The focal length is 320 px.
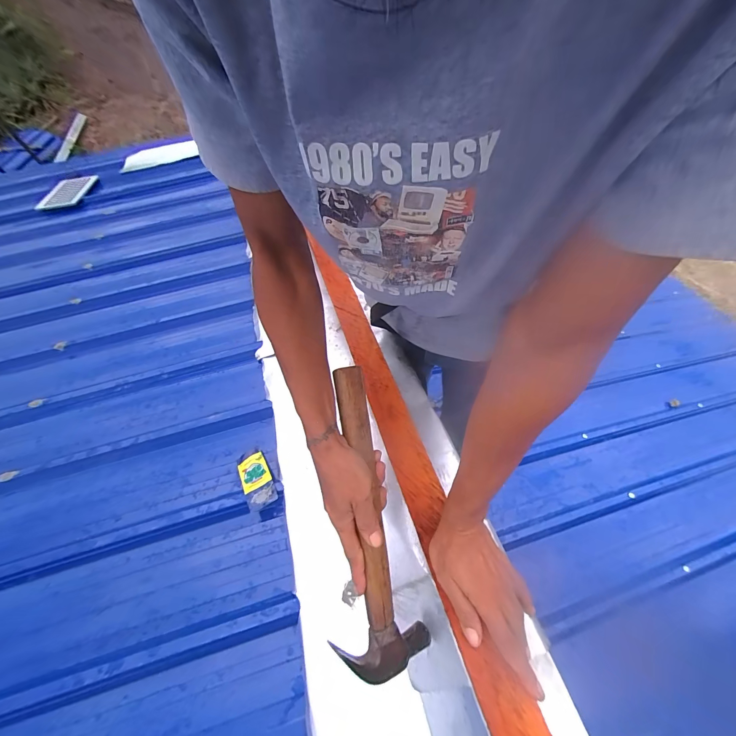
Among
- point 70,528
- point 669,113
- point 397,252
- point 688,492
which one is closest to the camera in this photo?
point 669,113

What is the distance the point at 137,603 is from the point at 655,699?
1408mm

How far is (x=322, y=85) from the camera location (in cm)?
16.3

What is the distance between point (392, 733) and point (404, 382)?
586 millimetres

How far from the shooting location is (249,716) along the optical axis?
56.9cm

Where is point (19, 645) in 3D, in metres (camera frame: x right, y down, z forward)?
(-0.671, 0.534, 0.618)

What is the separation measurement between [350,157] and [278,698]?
0.839 m

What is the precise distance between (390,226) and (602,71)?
0.433ft

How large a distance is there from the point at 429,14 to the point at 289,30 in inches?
2.58

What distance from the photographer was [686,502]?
1.257 meters

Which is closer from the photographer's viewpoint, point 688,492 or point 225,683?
point 225,683

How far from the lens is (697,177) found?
0.141 meters

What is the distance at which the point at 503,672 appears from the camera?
32.7 centimetres

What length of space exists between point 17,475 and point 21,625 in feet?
1.277

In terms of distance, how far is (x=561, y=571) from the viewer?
1.082 meters

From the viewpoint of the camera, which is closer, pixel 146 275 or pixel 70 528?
pixel 70 528

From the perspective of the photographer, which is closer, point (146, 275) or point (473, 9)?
point (473, 9)

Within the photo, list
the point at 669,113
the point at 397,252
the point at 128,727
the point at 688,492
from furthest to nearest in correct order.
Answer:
the point at 688,492 > the point at 128,727 > the point at 397,252 > the point at 669,113

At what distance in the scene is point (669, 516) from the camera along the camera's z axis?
1218 mm

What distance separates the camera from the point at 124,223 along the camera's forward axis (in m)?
1.834

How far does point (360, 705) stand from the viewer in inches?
21.86

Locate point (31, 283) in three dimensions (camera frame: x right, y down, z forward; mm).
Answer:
(-1338, -336, 1276)

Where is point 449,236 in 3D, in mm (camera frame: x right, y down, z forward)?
(63, -102, 249)
